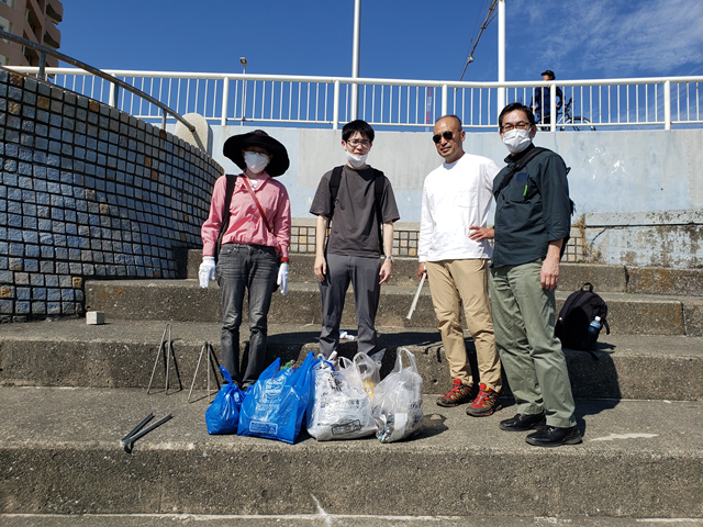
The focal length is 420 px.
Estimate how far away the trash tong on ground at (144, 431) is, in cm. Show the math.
Edge pixels: (125, 450), (169, 413)
Physical span ≈ 30.2 cm
Span in pixels = √((169 − 125)² + (450 − 413)²) = 57 px
Depth = focal length × physical span ÷ span in pixels = 420 × 30.2 ÷ 57 = 222.5 cm
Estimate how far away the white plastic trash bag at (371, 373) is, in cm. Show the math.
Edge pixels: (379, 350), (371, 397)
Physical span ≈ 28.4 cm
Span in pixels = √((379 − 371)² + (397 − 350)²) = 48 px
Depth = focal length × physical span ÷ span in pixels = 420 × 28.4 ÷ 48 = 248.5 cm
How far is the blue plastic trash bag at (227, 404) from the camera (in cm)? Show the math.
Edge pixels: (224, 367), (210, 434)
Physical span ≈ 36.8 cm
Span in pixels = √((224 − 210)² + (434 − 367)²) = 68 px
Depth = focal length × physical span ÷ span in pixels = 420 × 36.8 ÷ 68 = 227.3 cm
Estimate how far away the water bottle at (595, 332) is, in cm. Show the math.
Edge pixels: (600, 316), (588, 349)
Physical span ≈ 25.3 cm
Span in pixels = √((600 − 588)² + (349 − 316)²) = 35 px
Depth = focal length × physical span ÷ span in pixels = 420 × 25.3 ÷ 35 = 303.6 cm
